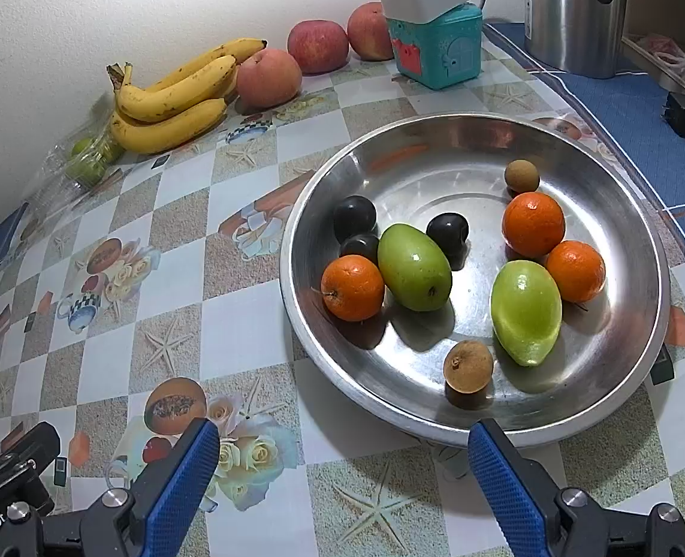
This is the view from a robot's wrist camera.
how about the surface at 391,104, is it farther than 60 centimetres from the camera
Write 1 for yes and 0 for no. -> 0
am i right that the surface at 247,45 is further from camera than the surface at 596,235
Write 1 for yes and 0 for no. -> 1
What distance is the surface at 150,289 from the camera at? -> approx. 27.4 centimetres
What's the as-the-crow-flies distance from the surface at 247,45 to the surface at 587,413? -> approx. 47.3 centimetres
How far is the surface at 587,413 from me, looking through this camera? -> approx. 12.7 centimetres
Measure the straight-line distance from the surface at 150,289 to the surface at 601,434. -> approx. 33.0 centimetres
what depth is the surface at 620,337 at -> approx. 16.0 centimetres
